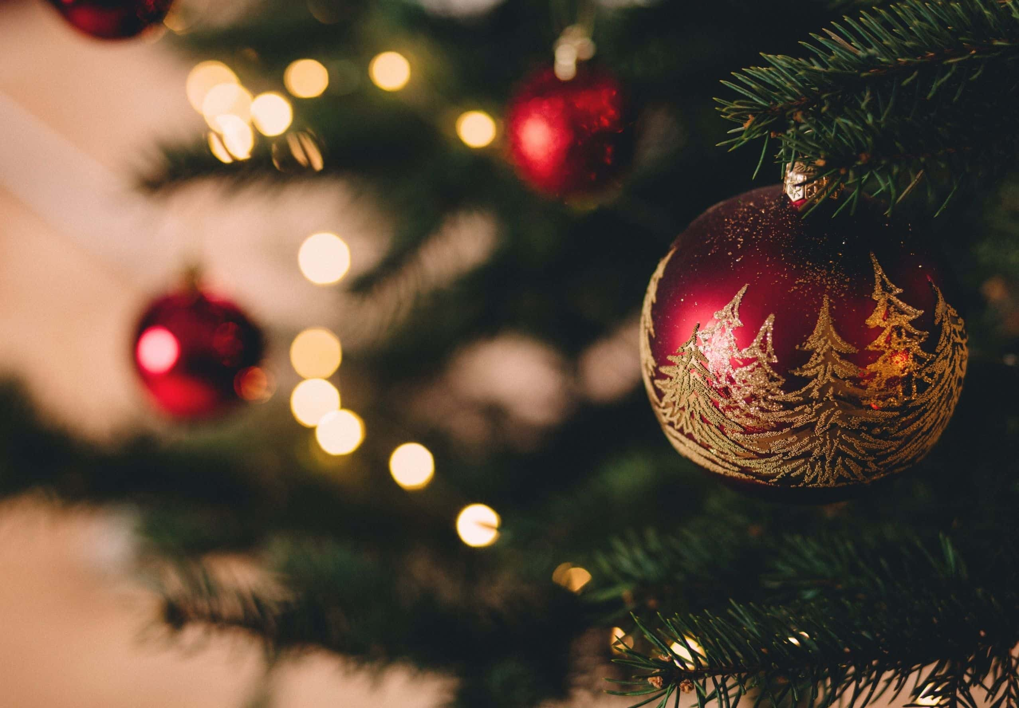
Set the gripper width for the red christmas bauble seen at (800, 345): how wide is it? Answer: about 8.0 cm
